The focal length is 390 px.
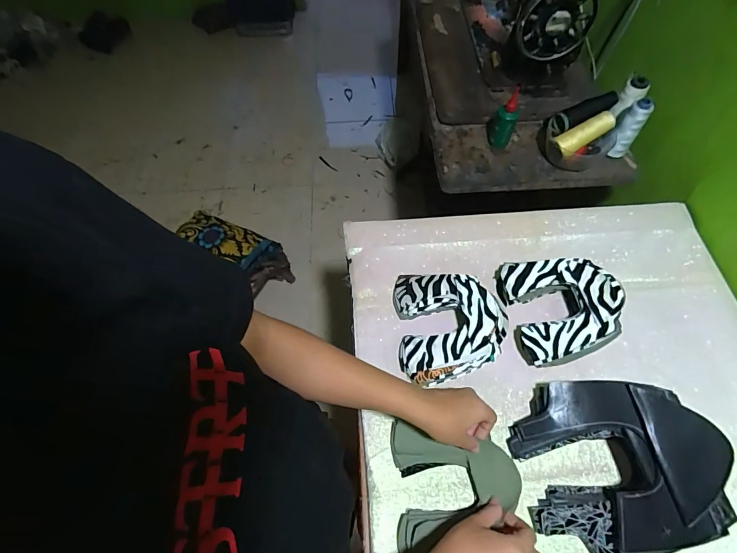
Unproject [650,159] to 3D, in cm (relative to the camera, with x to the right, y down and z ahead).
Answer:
(56.7, -23.6, 77.8)

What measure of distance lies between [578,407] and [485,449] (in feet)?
0.423

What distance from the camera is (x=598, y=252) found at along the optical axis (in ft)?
2.156

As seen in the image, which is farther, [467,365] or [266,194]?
[266,194]

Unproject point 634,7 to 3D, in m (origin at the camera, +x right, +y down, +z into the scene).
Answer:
(0.535, -0.542, 0.777)

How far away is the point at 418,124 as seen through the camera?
1.754 m

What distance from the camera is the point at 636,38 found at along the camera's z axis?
0.794m

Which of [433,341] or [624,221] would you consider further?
[624,221]

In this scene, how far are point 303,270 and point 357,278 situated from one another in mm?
919

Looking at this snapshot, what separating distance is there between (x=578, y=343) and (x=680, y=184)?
1.355 ft

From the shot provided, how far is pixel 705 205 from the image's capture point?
660mm

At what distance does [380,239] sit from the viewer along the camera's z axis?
67.3 cm

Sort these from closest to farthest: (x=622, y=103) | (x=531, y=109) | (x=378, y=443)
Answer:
(x=378, y=443)
(x=622, y=103)
(x=531, y=109)

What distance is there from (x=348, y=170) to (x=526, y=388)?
55.41 inches

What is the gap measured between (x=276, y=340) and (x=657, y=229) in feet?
2.220

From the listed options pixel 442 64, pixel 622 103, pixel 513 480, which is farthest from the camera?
pixel 442 64

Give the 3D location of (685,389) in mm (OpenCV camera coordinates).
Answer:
(452, 161, 551)

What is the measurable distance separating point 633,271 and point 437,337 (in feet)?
1.187

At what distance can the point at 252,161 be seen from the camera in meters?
1.786

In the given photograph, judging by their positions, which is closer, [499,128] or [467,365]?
[467,365]

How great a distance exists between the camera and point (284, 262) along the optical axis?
1.312 m

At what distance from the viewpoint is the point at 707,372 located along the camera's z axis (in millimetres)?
551

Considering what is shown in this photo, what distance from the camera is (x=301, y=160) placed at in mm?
1808
